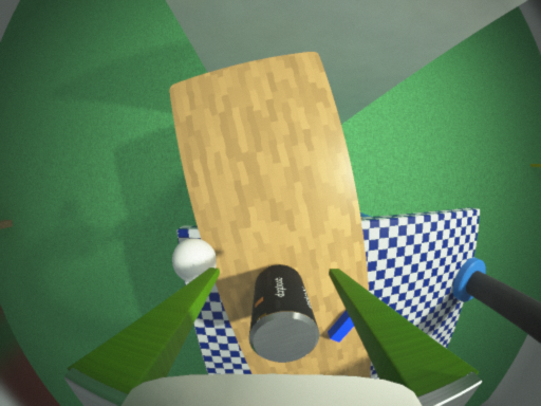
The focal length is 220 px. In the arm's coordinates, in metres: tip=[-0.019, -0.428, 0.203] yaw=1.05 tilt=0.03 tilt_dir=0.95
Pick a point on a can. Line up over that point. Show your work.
Can: at (282, 316)
Where the gripper would land: (271, 230)
Error right in the picture: about 0.008 m
Error up in the picture: about -0.048 m
Picture right, in the arm's axes = (cos(yaw), sin(yaw)) = (cos(1.05), sin(1.05)) = (0.498, 0.867)
Picture up, in the arm's axes = (-sin(yaw), cos(yaw)) = (-0.867, 0.498)
Move = error right * picture right + error up * picture up = 0.008 * (0.498, 0.867) + (-0.048) * (-0.867, 0.498) = (0.046, -0.017) m
Target = tip + move = (-0.019, -0.428) + (0.046, -0.017) = (0.027, -0.445) m
Length of the move = sqrt(0.046^2 + (-0.017)^2) = 0.049 m
Lined up already (within 0.02 m)? 0.049 >= 0.02, so no
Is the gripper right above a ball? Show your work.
Ball: at (192, 258)
Where the gripper would land: (271, 230)
Error right in the picture: about -0.090 m
Error up in the picture: about -0.020 m
Picture right, in the arm's axes = (cos(yaw), sin(yaw)) = (cos(1.05), sin(1.05)) = (0.498, 0.867)
Picture up, in the arm's axes = (-sin(yaw), cos(yaw)) = (-0.867, 0.498)
Move = error right * picture right + error up * picture up = -0.090 * (0.498, 0.867) + (-0.020) * (-0.867, 0.498) = (-0.027, -0.088) m
Target = tip + move = (-0.019, -0.428) + (-0.027, -0.088) = (-0.046, -0.516) m
Length of the move = sqrt((-0.027)^2 + (-0.088)^2) = 0.092 m
Lined up (within 0.02 m)? 0.092 >= 0.02, so no
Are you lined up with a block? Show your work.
Block: at (340, 328)
Where the gripper would land: (271, 230)
Error right in the picture: about 0.104 m
Error up in the picture: about -0.150 m
Picture right, in the arm's axes = (cos(yaw), sin(yaw)) = (cos(1.05), sin(1.05)) = (0.498, 0.867)
Picture up, in the arm's axes = (-sin(yaw), cos(yaw)) = (-0.867, 0.498)
Move = error right * picture right + error up * picture up = 0.104 * (0.498, 0.867) + (-0.150) * (-0.867, 0.498) = (0.182, 0.015) m
Target = tip + move = (-0.019, -0.428) + (0.182, 0.015) = (0.163, -0.413) m
Length of the move = sqrt(0.182^2 + 0.015^2) = 0.183 m
Lined up (within 0.02 m)? 0.183 >= 0.02, so no
